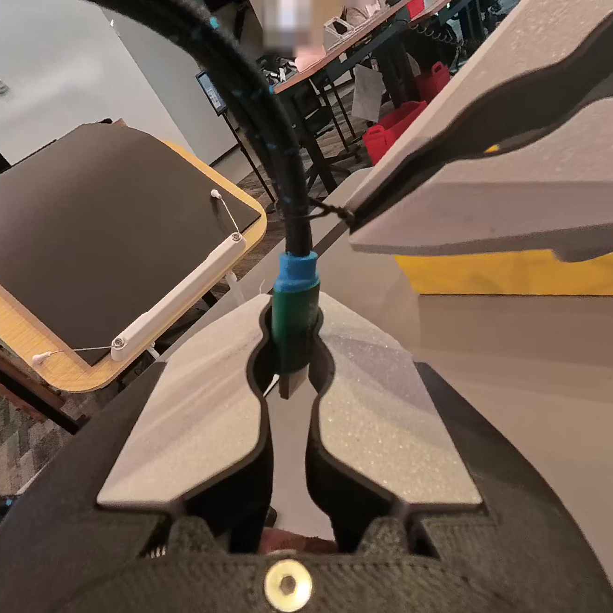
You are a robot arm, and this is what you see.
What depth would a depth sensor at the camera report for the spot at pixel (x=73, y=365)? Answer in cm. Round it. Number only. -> 39
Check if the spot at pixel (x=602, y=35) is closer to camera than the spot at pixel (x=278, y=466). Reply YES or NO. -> YES.
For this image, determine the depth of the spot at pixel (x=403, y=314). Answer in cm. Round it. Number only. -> 49
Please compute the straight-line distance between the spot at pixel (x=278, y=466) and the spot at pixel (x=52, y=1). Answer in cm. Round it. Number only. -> 525
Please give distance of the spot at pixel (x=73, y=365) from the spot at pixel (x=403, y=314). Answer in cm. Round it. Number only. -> 39
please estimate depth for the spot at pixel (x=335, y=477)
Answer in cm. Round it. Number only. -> 7
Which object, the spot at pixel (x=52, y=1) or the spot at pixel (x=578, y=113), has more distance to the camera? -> spot at pixel (x=52, y=1)
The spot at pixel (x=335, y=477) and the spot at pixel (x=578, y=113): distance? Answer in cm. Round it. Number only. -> 8
